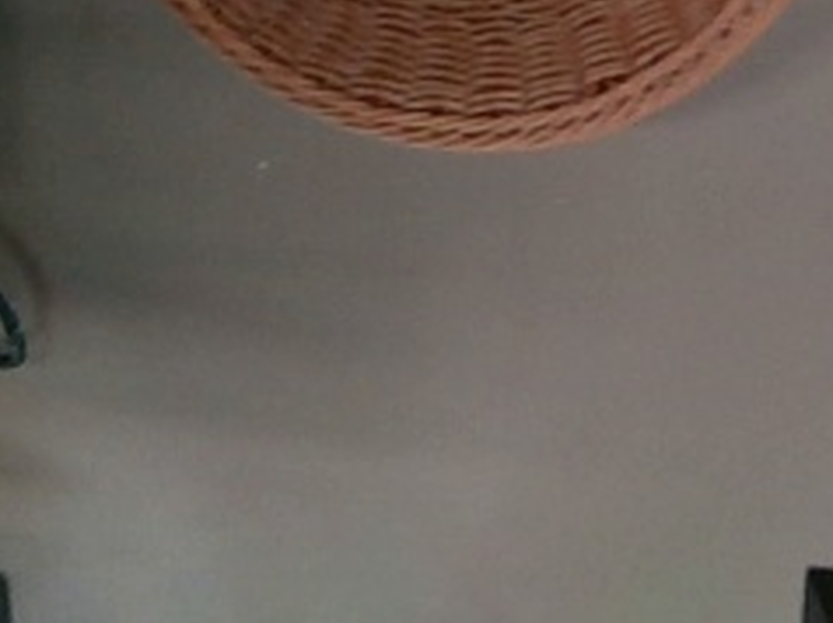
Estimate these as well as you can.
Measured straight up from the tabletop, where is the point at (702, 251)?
0 mm.
